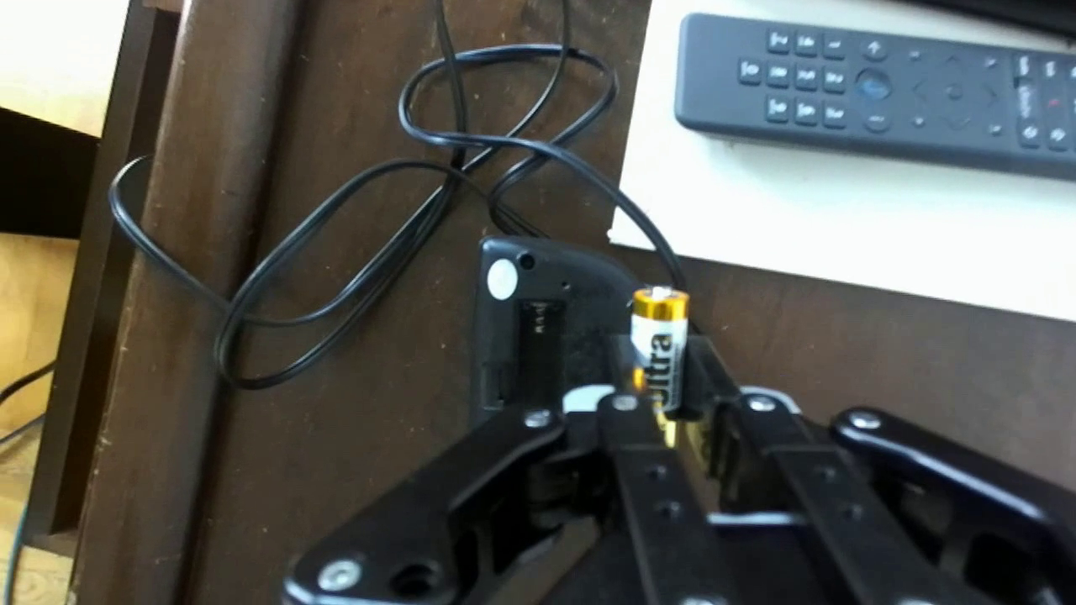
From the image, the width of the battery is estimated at 1.2 centimetres.
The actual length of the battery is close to 2.8 centimetres.
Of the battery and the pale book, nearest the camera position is the battery.
